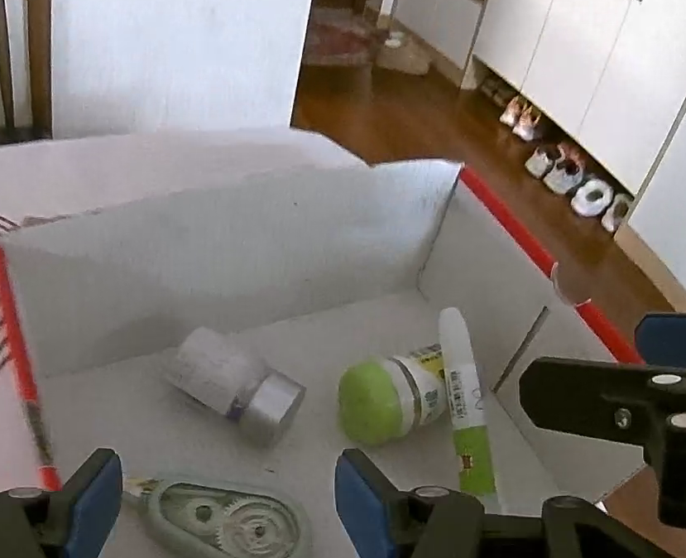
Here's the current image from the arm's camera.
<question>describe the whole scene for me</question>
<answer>An open white box with red edges holds a bottle with a silver cap, a green-capped container, a white and green tube and a pale green gear-windowed dispenser. Dark gripper parts with blue pads show at the bottom and right edges. Behind it there's a brown floor with shoes along white cabinets.</answer>
<question>What's the extra depth of the green-capped jar at (390, 396) beyond the pale green correction tape dispenser at (237, 529) (millimeters)?</question>
<answer>46 millimeters</answer>
<question>Is the white cardboard box at (237, 252) less than 200 millimeters out from the lens? Yes or no?</question>
<answer>no</answer>
<question>What's the depth of the silver cap at (272, 407) in this frame (millimeters)?</question>
<answer>309 millimeters</answer>
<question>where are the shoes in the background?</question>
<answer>on the floor, under the white cabinets</answer>
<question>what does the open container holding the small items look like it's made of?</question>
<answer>cardboard</answer>
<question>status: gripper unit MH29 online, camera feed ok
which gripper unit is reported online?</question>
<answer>The gripper unit reported online is MH29.</answer>
